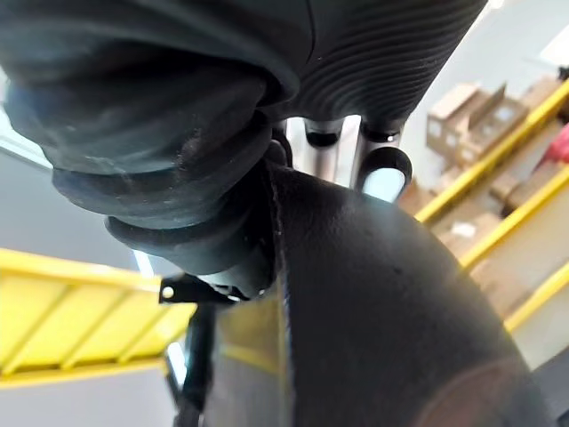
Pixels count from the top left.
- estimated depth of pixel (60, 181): 2.5 in.
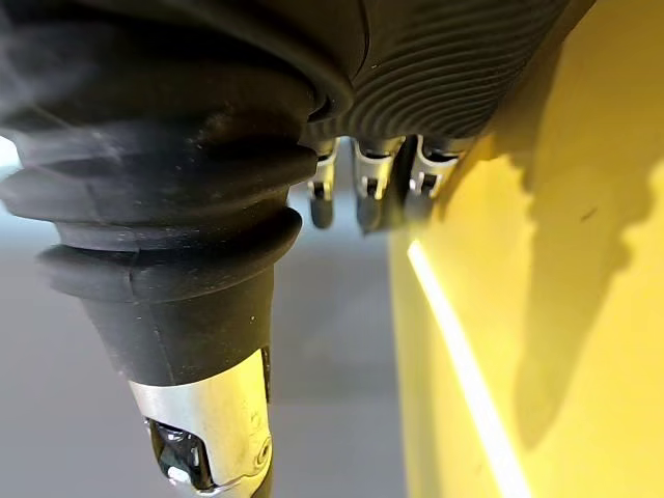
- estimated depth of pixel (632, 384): 2.2 in.
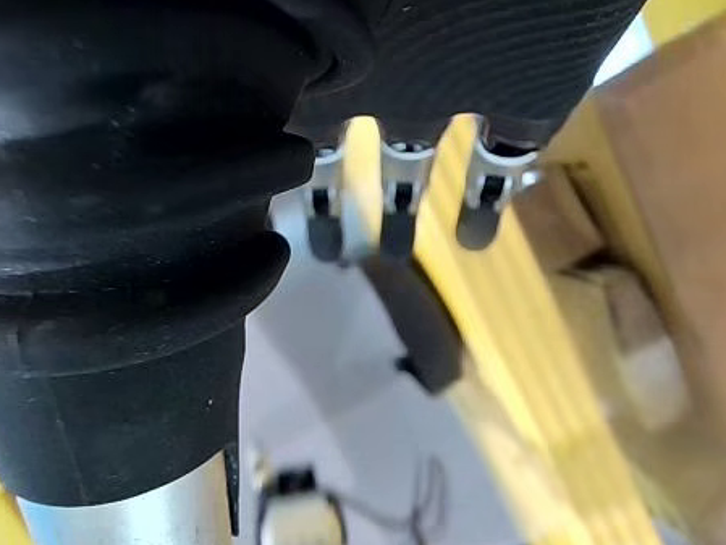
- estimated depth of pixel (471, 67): 3.5 in.
